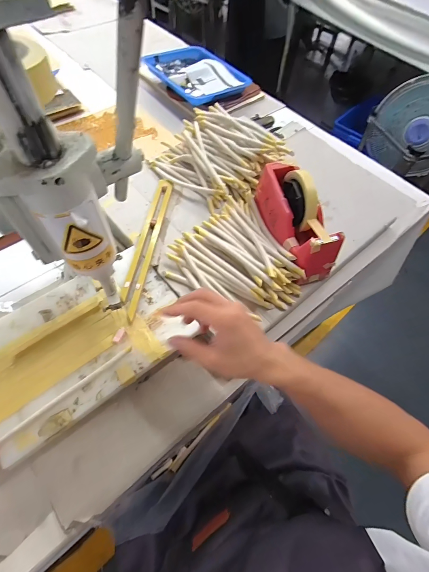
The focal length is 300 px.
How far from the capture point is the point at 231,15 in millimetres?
1547

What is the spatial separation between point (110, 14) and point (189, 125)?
910 millimetres

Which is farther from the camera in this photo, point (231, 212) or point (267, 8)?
point (267, 8)

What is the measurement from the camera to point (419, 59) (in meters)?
1.45

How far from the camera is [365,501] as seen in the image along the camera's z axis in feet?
1.69

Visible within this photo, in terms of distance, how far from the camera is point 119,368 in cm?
41.9

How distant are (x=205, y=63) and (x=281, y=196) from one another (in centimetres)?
63.1

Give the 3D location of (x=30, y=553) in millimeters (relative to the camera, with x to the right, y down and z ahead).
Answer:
(-223, 324, 359)

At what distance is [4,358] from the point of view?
41.0cm

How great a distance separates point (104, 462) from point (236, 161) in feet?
1.82

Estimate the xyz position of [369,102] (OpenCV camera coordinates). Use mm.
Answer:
(734, -868, 1399)

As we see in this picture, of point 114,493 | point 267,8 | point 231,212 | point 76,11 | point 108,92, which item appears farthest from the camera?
point 267,8

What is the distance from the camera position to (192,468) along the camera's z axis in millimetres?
484

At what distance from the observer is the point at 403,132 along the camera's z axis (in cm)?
129.5

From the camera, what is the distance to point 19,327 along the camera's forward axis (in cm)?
44.7

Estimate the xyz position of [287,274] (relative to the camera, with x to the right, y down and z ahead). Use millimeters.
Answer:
(119, -19, 477)

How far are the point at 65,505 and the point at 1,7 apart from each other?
1.610 ft

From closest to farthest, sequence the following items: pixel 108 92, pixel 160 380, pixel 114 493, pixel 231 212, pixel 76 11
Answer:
1. pixel 114 493
2. pixel 160 380
3. pixel 231 212
4. pixel 108 92
5. pixel 76 11

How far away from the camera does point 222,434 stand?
0.50 meters

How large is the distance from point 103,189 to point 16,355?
27.3 cm

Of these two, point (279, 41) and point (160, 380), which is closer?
point (160, 380)

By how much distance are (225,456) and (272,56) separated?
194.7cm
